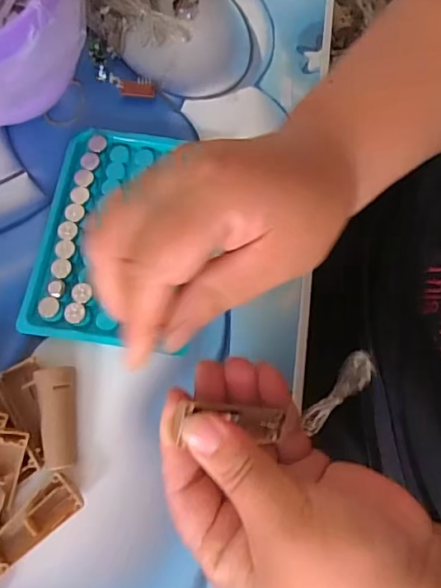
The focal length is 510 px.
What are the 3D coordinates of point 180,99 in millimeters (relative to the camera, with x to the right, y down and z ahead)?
(-26, -130, 331)

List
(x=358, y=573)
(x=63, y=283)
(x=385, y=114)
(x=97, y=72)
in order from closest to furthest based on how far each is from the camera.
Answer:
(x=358, y=573), (x=385, y=114), (x=63, y=283), (x=97, y=72)

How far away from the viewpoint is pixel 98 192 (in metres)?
0.31

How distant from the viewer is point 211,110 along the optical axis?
33.1 centimetres

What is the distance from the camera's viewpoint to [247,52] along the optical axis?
34.1cm

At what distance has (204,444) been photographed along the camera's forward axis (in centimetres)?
21.0

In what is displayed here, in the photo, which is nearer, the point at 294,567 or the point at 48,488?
the point at 294,567

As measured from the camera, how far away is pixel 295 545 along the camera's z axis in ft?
0.62

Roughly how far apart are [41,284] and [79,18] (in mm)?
149

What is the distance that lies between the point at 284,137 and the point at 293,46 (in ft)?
0.54

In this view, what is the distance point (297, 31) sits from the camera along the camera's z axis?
1.133ft

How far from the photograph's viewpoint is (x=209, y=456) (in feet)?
0.68

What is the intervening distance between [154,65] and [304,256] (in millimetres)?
202

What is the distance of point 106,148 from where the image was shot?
0.31 metres

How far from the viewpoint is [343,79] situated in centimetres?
23.3

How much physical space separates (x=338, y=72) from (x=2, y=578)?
0.29m

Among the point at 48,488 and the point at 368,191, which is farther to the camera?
the point at 48,488

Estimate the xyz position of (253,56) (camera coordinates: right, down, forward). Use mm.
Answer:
(23, -164, 340)

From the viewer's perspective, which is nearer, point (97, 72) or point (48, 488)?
point (48, 488)

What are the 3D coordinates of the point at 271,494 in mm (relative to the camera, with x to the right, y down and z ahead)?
(19, 75, 199)

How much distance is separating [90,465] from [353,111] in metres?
0.21

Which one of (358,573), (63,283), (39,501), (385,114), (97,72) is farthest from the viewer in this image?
(97,72)

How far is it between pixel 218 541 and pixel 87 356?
0.388 ft
